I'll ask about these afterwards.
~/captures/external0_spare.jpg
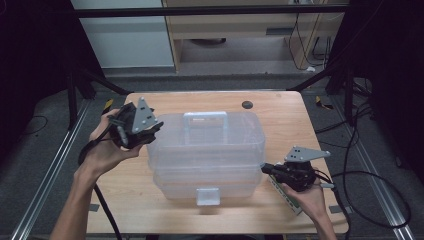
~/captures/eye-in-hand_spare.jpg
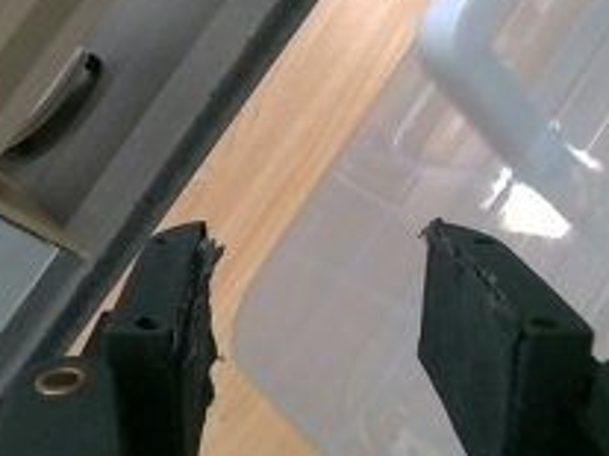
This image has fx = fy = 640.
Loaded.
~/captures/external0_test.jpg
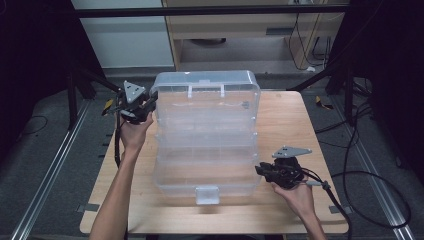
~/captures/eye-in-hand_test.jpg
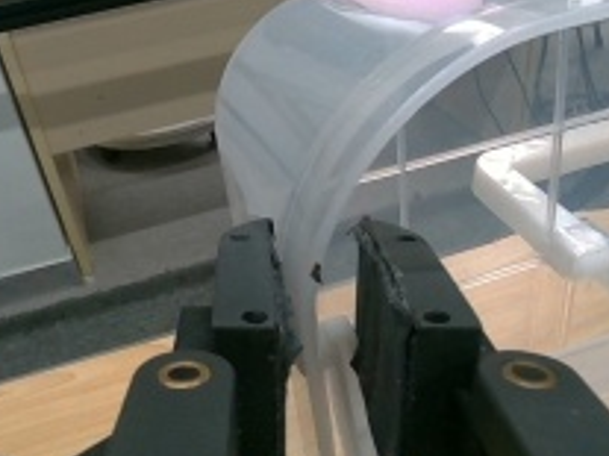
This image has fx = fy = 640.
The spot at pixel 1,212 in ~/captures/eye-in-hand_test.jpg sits 1.31 m from the camera.
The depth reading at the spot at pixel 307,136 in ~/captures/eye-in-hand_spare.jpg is 0.52 m.
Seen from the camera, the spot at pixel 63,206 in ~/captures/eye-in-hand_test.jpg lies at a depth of 1.36 m.
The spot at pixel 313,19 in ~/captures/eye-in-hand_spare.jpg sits 0.59 m from the camera.
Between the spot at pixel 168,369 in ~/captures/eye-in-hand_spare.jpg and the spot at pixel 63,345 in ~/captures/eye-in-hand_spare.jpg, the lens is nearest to the spot at pixel 168,369 in ~/captures/eye-in-hand_spare.jpg.
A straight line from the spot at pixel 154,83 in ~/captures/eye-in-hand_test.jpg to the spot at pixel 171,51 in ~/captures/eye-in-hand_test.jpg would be 0.08 m long.
